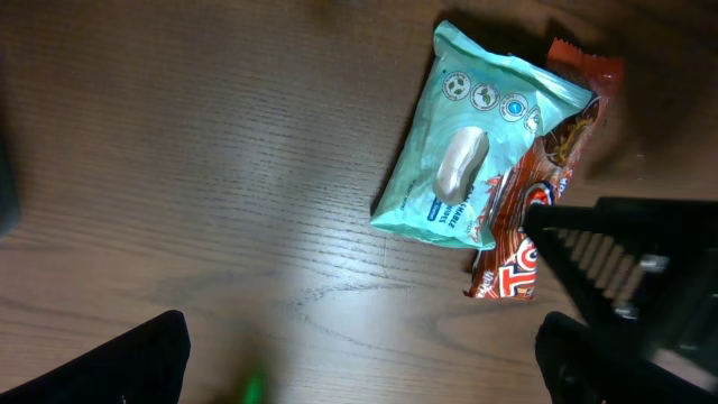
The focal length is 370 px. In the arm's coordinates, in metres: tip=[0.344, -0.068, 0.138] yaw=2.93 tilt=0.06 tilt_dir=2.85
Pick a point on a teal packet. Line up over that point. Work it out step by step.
Teal packet: pixel (495, 101)
Spot straight below the gripper: (345, 151)
Offset right in the image ≈ 0.073 m
Offset up in the image ≈ 0.038 m
Image right, in the arm's axes = (cos(yaw), sin(yaw)) = (cos(2.93), sin(2.93)) = (-0.978, 0.210)
Image up, in the arm's axes = (-sin(yaw), cos(yaw)) = (-0.210, -0.978)
Move = offset right × image right + offset up × image up = 0.073 × (-0.978, 0.210) + 0.038 × (-0.210, -0.978) = (-0.079, -0.022) m
New position = tip + move = (0.344, -0.068) + (-0.079, -0.022) = (0.265, -0.090) m
Length of the move = √((-0.079)² + (-0.022)²) = 0.082 m
Lined up before moving (within 0.02 m)? 0.082 ≥ 0.02, so no
